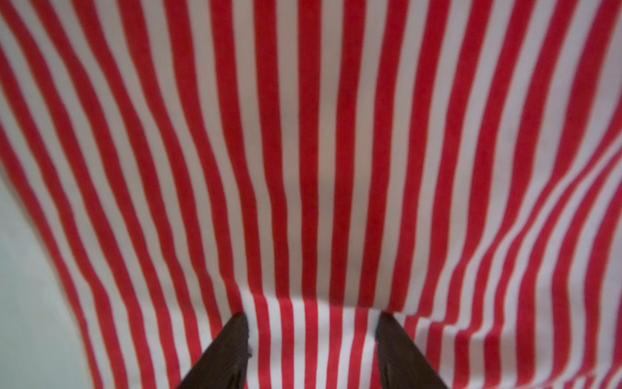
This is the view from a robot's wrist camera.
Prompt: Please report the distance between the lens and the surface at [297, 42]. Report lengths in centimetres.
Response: The surface at [297, 42] sits about 6.7cm away.

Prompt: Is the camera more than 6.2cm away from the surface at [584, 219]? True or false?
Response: true

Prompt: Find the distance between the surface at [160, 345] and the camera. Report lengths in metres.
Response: I'd say 0.106m.

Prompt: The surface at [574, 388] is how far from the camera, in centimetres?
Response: That's 10.9cm.

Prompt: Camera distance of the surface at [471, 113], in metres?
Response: Estimated at 0.072m.

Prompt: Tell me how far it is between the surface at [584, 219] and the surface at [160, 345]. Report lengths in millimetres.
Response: Close to 164mm.

